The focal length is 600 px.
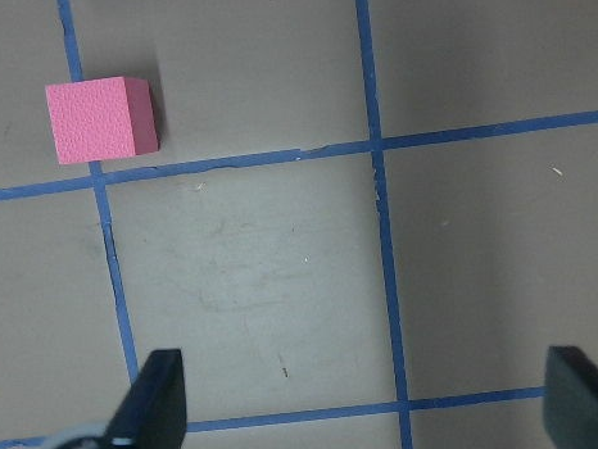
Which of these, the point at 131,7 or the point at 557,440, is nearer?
the point at 557,440

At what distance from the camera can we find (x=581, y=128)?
0.485 metres

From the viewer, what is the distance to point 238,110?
19.72 inches

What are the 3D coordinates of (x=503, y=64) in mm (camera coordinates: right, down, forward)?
(166, -130, 479)

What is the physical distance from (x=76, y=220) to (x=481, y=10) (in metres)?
0.383

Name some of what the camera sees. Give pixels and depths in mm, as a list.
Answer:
- pinkish-red block (100,119): 448 mm

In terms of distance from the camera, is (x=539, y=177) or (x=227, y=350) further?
(x=227, y=350)

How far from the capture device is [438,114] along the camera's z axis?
0.491m

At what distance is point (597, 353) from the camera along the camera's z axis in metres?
0.524

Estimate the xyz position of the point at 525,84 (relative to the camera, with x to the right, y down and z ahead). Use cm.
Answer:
(18.5, -11.5, 48.1)

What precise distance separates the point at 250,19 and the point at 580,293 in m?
0.364

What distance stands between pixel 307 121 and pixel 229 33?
3.73 inches

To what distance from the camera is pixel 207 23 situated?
1.600 feet

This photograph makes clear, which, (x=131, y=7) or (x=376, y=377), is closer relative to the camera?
(x=131, y=7)

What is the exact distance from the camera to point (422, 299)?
0.524 meters

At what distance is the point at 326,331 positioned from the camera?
0.536 metres

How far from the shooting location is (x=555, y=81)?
18.84 inches

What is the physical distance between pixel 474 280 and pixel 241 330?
8.25 inches
